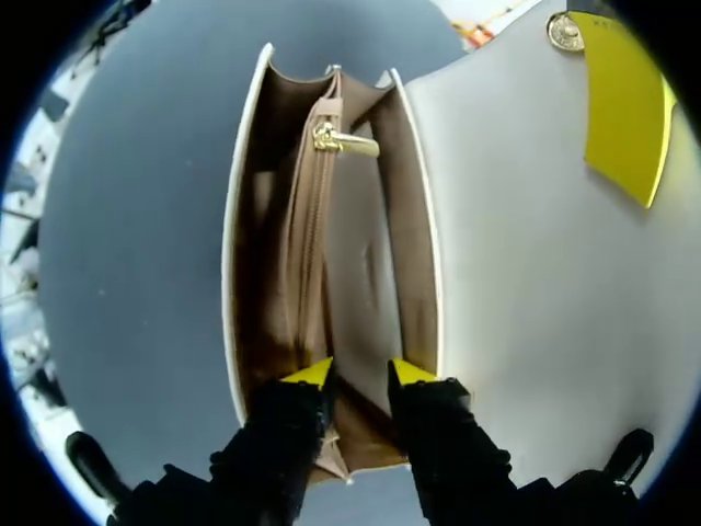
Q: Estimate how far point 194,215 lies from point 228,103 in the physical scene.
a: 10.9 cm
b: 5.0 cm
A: a
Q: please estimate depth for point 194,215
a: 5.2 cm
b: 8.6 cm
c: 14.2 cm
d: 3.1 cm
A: c
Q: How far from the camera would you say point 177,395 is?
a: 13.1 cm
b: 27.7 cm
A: a
